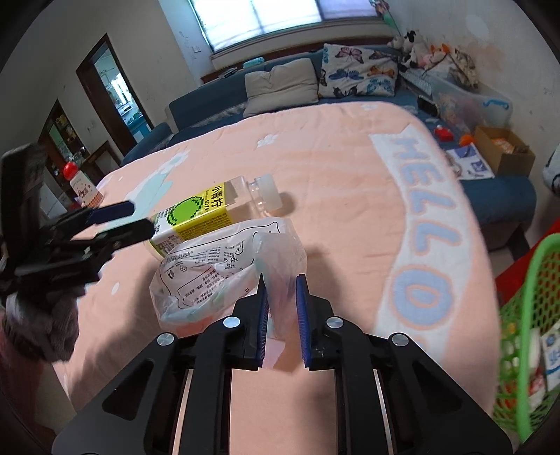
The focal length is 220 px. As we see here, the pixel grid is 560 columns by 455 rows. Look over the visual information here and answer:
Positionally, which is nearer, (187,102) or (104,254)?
(104,254)

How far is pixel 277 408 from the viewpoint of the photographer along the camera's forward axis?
112mm

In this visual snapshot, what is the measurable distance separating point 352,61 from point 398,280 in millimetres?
1681

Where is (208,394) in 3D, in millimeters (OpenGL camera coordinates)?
(-19, -44, -41)

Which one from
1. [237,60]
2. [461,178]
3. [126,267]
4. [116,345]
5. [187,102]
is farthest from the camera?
[237,60]

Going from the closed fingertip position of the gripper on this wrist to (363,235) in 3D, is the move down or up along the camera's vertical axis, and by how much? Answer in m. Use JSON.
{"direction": "up", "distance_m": 0.028}

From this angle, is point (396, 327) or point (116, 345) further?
point (116, 345)

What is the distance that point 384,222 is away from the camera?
191mm

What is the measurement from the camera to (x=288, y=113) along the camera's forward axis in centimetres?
43.5

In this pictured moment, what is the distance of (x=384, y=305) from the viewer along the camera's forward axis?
0.142 m

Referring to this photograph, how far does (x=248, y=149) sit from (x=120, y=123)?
3.186 metres

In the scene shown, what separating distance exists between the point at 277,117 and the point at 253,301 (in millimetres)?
442

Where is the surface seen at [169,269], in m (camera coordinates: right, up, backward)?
(-0.090, -0.035, -0.154)

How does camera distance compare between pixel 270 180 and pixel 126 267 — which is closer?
pixel 270 180

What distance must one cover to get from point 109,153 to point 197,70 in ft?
6.094

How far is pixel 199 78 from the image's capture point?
1735 mm

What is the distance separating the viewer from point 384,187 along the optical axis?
0.220 m

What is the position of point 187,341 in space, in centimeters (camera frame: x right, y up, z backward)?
(-3.6, -4.3, -6.7)

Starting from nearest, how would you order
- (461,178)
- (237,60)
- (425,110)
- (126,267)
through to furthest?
(126,267) < (461,178) < (425,110) < (237,60)

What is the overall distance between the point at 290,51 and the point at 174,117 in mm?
1331

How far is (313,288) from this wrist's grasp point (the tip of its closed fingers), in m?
0.050

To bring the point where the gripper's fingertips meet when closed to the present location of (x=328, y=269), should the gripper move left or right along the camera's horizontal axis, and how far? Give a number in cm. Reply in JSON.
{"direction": "right", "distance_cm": 3.8}

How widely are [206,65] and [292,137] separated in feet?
7.842

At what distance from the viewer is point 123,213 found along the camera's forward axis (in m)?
0.194

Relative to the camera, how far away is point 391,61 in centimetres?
110.8

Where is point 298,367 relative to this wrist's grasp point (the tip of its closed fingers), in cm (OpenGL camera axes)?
(1.1, -6.5, -0.1)

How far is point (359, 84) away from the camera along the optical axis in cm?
121.1
